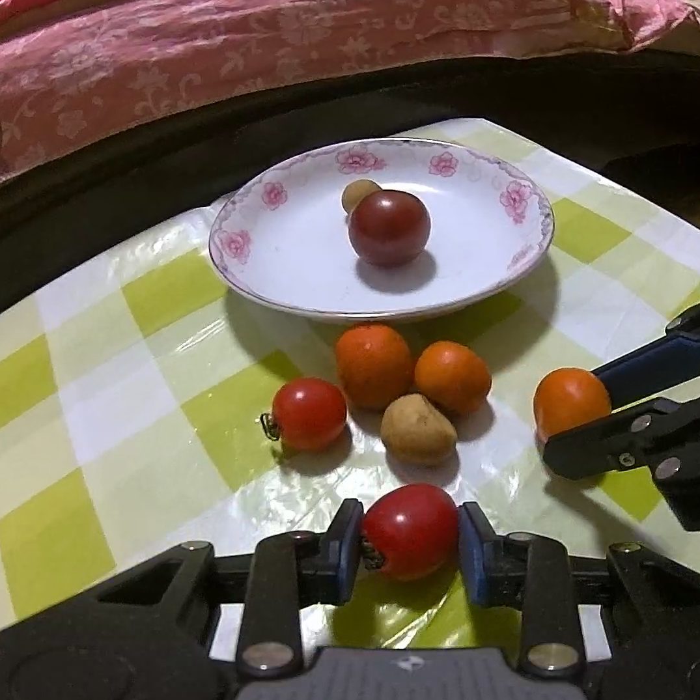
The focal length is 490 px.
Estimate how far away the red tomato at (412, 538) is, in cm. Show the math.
Actual size: about 3.0 cm
Edges: (403, 486), (419, 579)
Size in pixels = sqrt((419 - 403)^2 + (579 - 486)^2) = 94 px
Depth = focal length * actual size / size in pixels = 490 * 3.0 / 94 = 15.6 cm
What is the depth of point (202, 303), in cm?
24.7
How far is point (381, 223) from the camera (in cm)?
22.8
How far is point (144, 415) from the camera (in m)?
0.200
